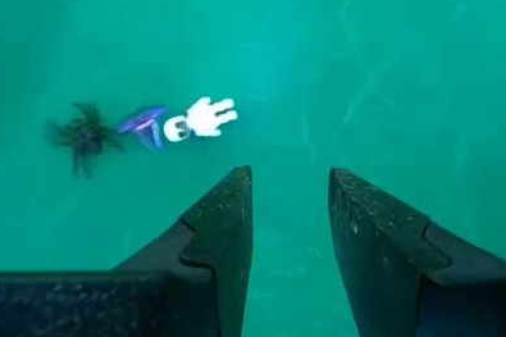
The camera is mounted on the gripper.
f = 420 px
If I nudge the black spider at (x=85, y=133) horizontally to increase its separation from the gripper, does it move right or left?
Left
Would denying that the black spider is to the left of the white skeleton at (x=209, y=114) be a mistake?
Yes
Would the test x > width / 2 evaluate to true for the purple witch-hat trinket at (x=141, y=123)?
No
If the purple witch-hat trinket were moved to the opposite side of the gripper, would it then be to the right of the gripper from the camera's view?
Yes
